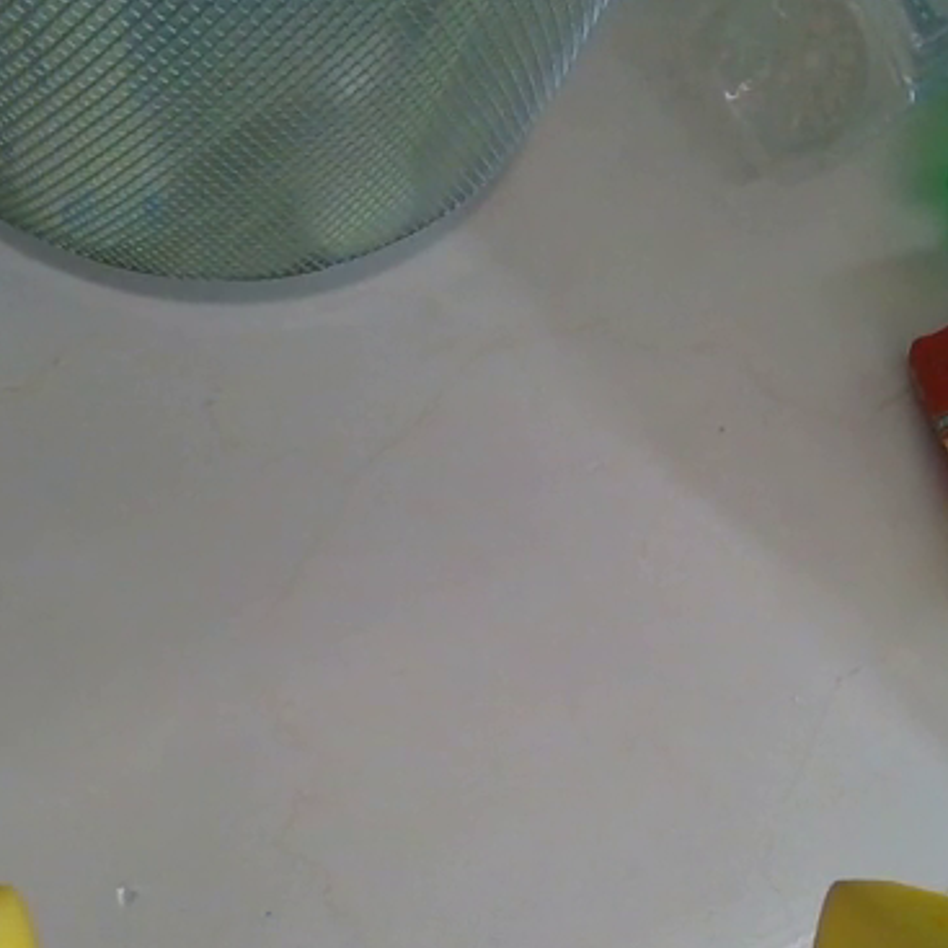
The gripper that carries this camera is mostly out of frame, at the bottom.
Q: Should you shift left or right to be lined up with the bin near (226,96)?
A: left
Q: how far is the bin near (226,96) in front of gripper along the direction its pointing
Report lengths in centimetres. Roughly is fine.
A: roughly 15 cm
